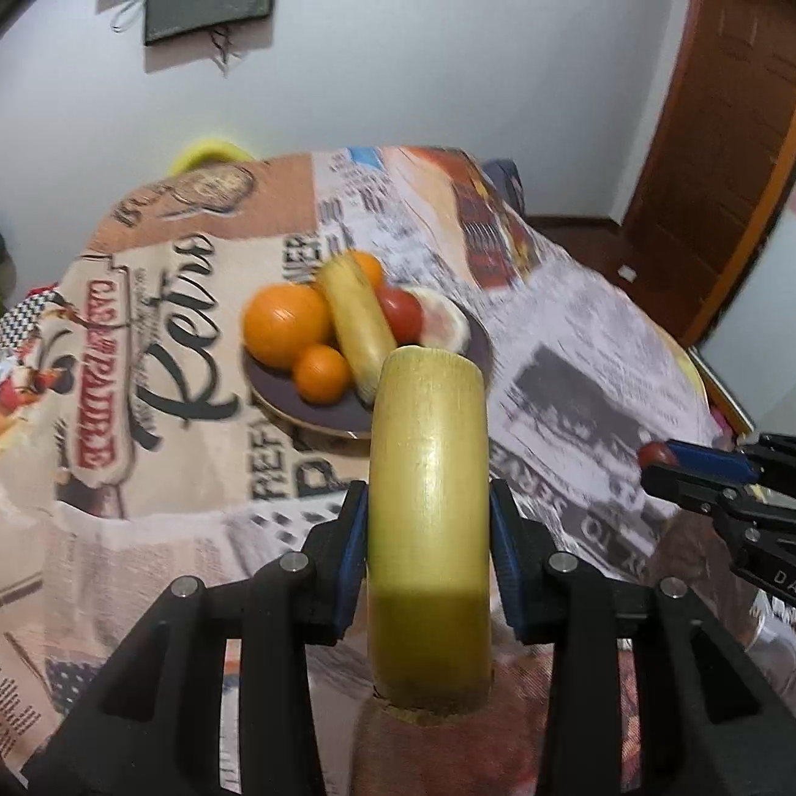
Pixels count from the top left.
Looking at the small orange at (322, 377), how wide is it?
Around 3.7 cm.
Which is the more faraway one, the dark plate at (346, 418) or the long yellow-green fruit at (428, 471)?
The dark plate.
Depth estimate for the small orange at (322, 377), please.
Around 22.9 cm.
